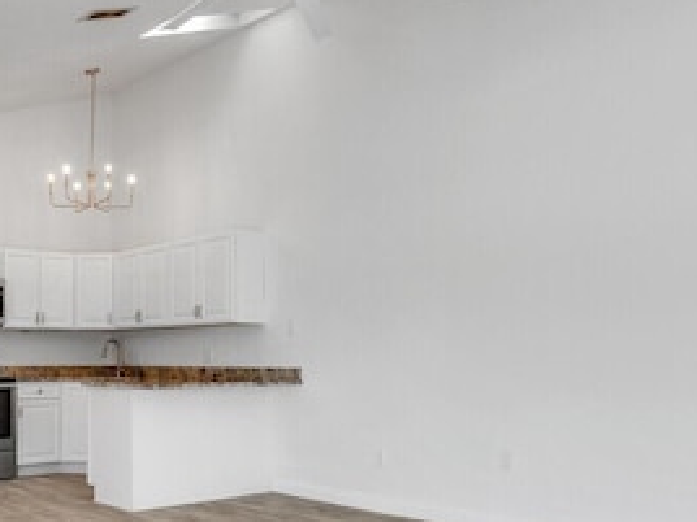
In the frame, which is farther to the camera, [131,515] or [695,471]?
[131,515]

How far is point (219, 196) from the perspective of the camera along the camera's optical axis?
764 centimetres

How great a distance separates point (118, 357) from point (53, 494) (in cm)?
243

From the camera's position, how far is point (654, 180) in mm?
4967

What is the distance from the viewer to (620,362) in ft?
16.4

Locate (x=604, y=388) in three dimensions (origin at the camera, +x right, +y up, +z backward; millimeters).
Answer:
(1389, -730, -5041)

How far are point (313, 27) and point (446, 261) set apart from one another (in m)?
2.12

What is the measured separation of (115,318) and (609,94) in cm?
499

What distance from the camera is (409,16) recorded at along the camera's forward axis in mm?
6217

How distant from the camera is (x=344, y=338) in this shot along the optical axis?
643cm

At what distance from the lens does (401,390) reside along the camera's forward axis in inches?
237

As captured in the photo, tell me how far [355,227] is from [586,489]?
8.06 ft

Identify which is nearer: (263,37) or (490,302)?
(490,302)

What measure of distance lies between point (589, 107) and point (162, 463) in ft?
11.7

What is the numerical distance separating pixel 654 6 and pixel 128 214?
5417 millimetres

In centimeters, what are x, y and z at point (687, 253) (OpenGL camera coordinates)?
(169, 1, -480)

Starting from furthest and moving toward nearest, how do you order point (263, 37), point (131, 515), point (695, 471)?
point (263, 37), point (131, 515), point (695, 471)

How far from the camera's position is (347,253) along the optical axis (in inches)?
255

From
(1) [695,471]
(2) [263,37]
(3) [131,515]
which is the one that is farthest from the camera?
(2) [263,37]

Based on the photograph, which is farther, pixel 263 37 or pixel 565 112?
pixel 263 37

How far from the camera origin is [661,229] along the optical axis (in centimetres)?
491

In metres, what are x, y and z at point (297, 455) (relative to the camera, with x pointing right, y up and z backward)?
(-0.41, -1.54, -6.64)

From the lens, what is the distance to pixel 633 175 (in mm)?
5048
